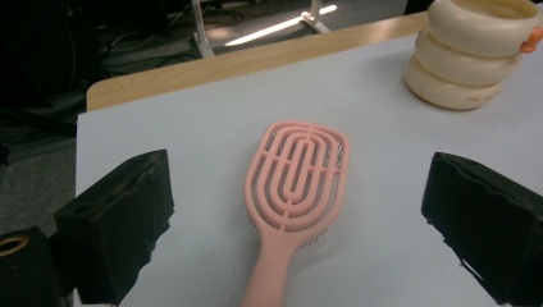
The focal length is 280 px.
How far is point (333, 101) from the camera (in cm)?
32.5
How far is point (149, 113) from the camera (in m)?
0.310
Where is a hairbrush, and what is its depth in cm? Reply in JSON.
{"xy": [295, 178], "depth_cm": 21.7}
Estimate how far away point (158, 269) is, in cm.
19.8
